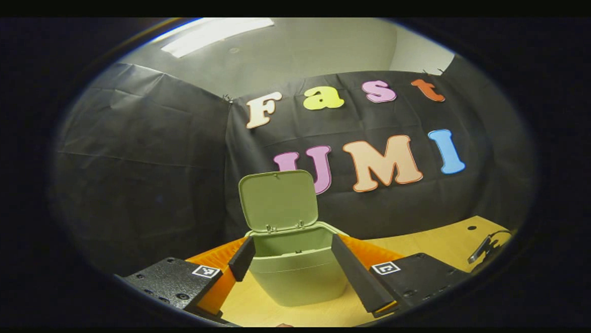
Seen from the camera, of the spot at pixel column 262, row 57 and the spot at pixel column 354, row 149 the further one is the spot at pixel column 262, row 57.
Out of the spot at pixel column 353, row 228 and the spot at pixel column 164, row 137, the one further from the camera is the spot at pixel column 353, row 228.
The spot at pixel column 262, row 57 lies at a distance from the spot at pixel column 354, row 149 of about 1504 millimetres.
The spot at pixel column 209, row 183 appears at a camera distance of 791 millimetres.
The estimated depth of the spot at pixel column 357, row 166 from the camera is 723 millimetres.
In this image, the depth of the spot at pixel column 380, row 158 is roughly 686 millimetres.
